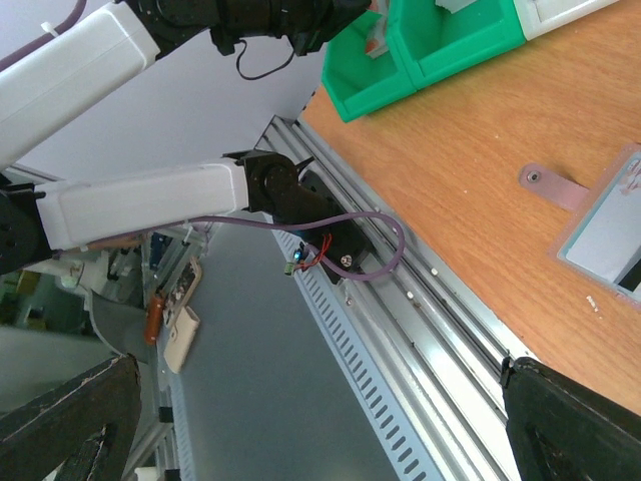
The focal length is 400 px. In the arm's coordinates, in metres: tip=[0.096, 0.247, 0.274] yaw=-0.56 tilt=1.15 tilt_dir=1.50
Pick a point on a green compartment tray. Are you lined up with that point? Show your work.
Green compartment tray: pixel (493, 29)
Spot straight below the gripper: (616, 420)
Gap right in the image ≈ 0.013 m, after correcting for the viewing angle (in raw pixels, the point is left of the landing spot)
Gap up in the image ≈ 0.333 m
Image right, in the arm's axes = (cos(yaw), sin(yaw)) = (cos(-0.56), sin(-0.56)) = (0.847, -0.531)
Image up, in the arm's axes = (-sin(yaw), cos(yaw)) = (0.531, 0.847)
Move = gap right × image right + gap up × image up = 0.013 × (0.847, -0.531) + 0.333 × (0.531, 0.847) = (0.188, 0.275) m
Goal = tip + move = (0.096, 0.247) + (0.188, 0.275) = (0.284, 0.522) m
Distance to move = √(0.188² + 0.275²) = 0.333 m
Lined up (within 0.02 m)? 0.333 ≥ 0.02, so no
